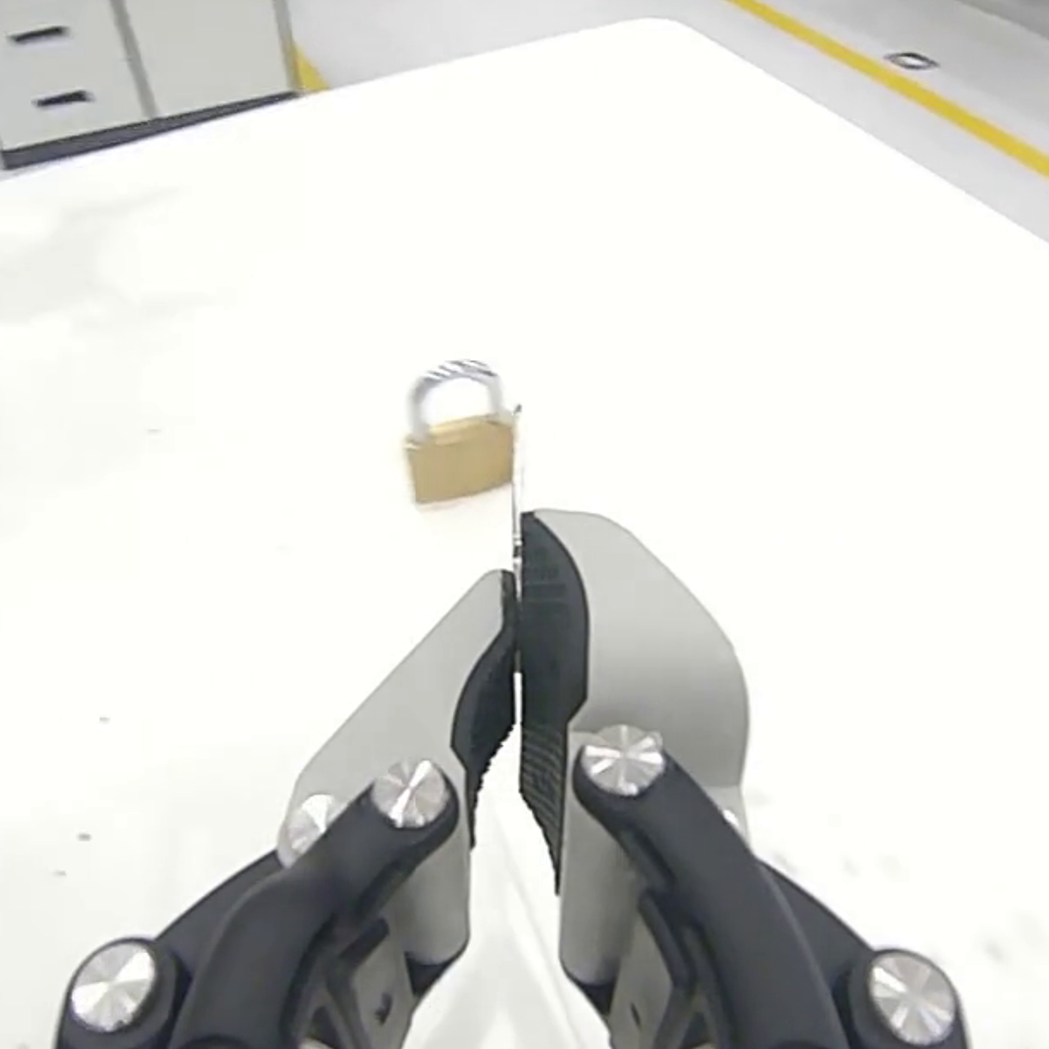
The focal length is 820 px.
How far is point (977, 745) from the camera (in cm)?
25.2
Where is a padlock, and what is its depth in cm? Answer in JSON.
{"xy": [459, 459], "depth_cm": 31.8}
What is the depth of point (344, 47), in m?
2.489
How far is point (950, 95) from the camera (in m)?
2.083
